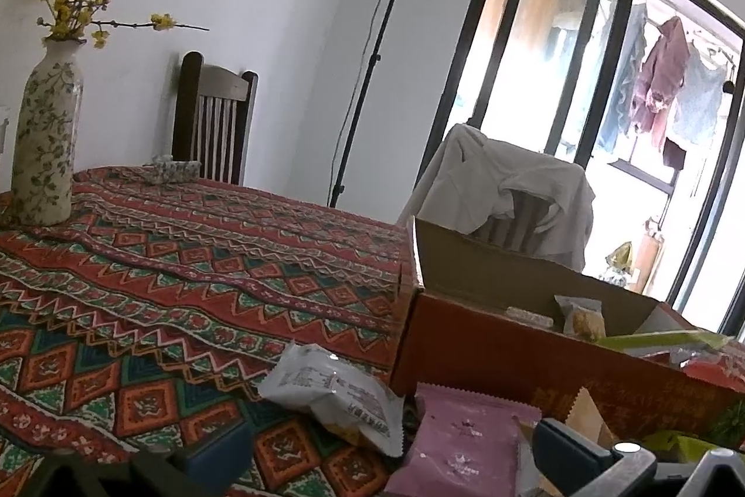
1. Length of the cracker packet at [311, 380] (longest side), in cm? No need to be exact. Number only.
7
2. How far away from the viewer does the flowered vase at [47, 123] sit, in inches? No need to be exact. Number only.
12
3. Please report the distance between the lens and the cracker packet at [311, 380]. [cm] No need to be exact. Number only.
21
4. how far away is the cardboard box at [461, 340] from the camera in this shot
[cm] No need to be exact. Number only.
25
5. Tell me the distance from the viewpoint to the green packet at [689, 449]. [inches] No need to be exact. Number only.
9
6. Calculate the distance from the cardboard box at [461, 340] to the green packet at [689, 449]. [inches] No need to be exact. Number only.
7
